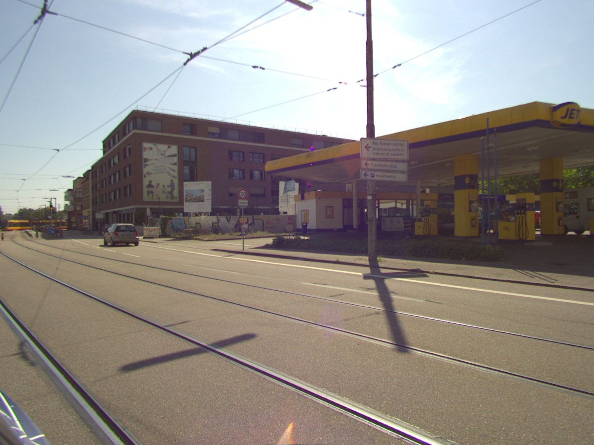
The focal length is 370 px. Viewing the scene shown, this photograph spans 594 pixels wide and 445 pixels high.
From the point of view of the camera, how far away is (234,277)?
34.1ft

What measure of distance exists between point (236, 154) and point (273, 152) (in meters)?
6.83

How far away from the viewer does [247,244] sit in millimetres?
26820

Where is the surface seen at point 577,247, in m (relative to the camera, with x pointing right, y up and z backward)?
(11.53, -1.02, -15.13)

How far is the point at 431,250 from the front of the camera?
552 inches

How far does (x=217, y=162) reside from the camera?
59651 mm

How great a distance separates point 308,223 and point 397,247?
18332 mm

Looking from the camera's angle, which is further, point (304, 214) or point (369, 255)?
point (304, 214)

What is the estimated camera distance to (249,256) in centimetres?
1771

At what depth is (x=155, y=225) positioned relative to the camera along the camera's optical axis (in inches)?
1829

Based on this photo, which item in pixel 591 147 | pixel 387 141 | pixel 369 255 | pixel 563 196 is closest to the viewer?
pixel 387 141

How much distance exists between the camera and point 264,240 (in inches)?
1166

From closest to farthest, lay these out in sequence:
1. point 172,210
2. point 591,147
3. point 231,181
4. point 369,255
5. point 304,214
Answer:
point 369,255
point 591,147
point 304,214
point 172,210
point 231,181

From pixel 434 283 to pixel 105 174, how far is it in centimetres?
7408

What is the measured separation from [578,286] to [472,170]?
42.2 feet

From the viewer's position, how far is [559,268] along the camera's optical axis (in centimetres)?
1059

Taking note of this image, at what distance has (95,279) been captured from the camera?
10.2 metres

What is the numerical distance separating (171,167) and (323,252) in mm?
44215

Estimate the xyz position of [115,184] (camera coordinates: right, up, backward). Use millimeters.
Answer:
(-30988, 6313, -63501)

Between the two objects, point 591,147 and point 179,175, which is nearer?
point 591,147

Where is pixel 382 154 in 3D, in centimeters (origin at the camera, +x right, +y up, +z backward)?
(316, 244, -1367)

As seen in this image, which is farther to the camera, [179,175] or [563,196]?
[179,175]

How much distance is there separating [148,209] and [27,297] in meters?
41.0
